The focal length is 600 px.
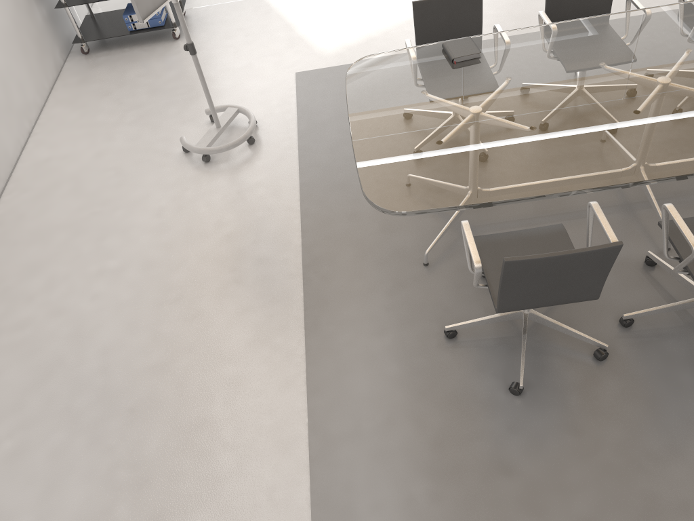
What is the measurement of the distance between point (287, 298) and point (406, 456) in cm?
108

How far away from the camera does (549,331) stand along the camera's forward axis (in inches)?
112

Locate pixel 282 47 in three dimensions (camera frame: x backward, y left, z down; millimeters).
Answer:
(-5071, 540, -1793)

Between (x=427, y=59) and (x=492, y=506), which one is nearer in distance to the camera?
(x=492, y=506)

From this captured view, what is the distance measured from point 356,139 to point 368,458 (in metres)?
1.45

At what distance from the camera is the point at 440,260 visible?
3.24 metres

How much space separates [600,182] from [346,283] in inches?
53.6

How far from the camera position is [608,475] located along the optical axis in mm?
2372

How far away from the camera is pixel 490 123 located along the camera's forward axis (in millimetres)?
2815

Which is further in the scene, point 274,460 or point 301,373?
point 301,373

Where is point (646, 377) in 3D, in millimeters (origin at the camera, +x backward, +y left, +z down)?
(-2629, -1312, 511)

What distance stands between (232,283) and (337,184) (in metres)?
0.94

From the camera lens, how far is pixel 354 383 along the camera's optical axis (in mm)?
2801

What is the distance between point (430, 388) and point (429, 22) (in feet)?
7.30

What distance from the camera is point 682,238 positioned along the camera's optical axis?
258 cm

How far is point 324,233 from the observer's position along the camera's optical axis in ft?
11.5

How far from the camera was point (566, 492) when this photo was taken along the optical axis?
2350mm

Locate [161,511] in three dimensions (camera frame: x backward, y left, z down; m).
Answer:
(-2.51, 0.78, 1.05)

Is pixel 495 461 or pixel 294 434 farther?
pixel 294 434

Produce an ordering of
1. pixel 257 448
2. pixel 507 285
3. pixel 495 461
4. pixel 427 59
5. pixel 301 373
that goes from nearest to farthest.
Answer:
pixel 507 285 < pixel 495 461 < pixel 257 448 < pixel 301 373 < pixel 427 59

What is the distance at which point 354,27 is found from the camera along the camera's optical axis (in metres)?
5.15

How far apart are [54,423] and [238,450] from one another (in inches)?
37.2

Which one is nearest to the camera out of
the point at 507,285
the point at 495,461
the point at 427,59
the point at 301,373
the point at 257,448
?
the point at 507,285
